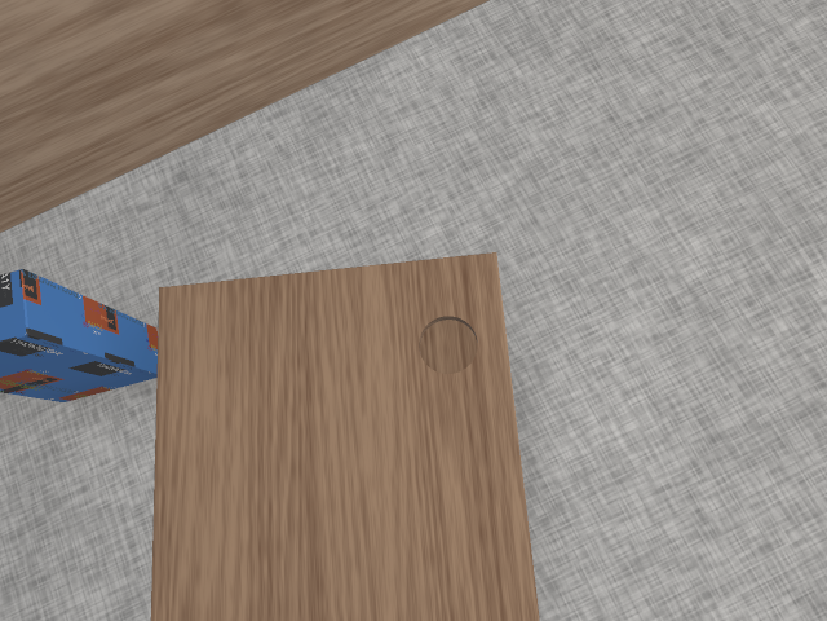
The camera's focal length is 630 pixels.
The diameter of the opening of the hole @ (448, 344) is 3.5 cm.
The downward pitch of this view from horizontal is 75°.
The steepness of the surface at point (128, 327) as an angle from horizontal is 90°.
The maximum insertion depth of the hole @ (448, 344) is 0.9 cm.
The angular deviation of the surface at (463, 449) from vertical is 90°.
